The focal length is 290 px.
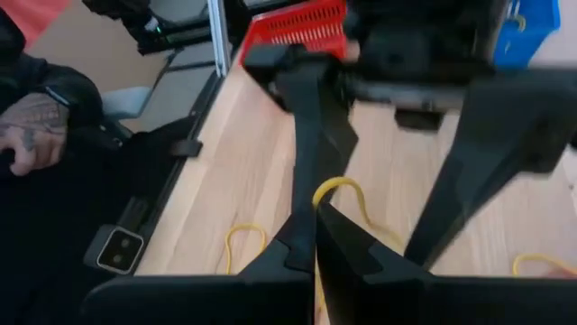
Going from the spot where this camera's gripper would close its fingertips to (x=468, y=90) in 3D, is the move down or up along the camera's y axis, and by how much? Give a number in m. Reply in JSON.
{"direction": "up", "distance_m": 0.043}

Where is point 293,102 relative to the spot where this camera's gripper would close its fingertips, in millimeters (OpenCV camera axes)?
(-9, -49, 35)

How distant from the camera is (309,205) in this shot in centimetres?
10.1

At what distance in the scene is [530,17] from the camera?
311 millimetres

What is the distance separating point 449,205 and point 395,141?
0.738 ft

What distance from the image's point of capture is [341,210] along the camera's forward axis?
29.6 cm

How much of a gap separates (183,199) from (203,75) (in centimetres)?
191.7

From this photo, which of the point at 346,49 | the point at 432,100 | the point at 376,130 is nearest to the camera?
the point at 432,100

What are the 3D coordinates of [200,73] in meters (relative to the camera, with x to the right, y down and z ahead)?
(-0.655, -0.658, 2.133)

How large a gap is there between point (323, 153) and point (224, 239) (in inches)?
8.73

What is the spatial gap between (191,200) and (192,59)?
2207 millimetres

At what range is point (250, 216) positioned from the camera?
33.0 centimetres

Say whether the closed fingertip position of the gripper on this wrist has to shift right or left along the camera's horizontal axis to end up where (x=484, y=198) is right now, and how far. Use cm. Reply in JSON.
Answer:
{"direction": "right", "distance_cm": 6.1}

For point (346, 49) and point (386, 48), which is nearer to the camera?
point (386, 48)

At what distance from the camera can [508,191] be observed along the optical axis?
24.9cm

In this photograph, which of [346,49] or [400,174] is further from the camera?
[346,49]

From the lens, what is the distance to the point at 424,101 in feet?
0.430

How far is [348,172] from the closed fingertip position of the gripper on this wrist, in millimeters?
213

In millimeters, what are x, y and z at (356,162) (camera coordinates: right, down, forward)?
(72, -1, 318)

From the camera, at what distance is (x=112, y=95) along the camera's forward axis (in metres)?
0.741

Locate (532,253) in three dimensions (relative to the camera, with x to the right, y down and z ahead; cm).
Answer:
(18.4, 6.8, 22.1)

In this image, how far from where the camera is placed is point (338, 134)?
154mm

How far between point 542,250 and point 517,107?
197 millimetres

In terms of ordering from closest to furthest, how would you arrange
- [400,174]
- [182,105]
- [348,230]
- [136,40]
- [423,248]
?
[348,230] → [423,248] → [400,174] → [136,40] → [182,105]

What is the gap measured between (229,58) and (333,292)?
49.6 cm

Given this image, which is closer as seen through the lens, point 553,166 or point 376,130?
point 553,166

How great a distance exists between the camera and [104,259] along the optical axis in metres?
0.312
